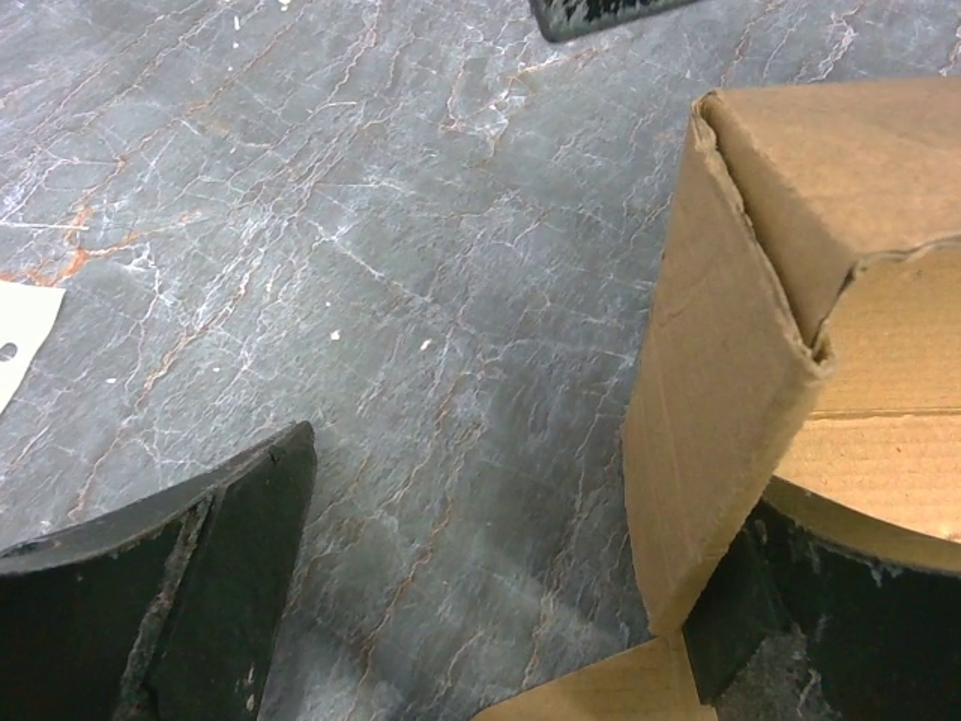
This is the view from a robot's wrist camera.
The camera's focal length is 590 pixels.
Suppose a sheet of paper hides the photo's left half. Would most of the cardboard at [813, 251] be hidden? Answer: No.
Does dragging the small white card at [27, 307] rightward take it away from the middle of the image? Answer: No.
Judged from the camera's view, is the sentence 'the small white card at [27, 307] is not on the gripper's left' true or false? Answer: False.
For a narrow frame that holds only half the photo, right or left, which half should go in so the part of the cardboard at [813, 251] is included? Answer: Right.
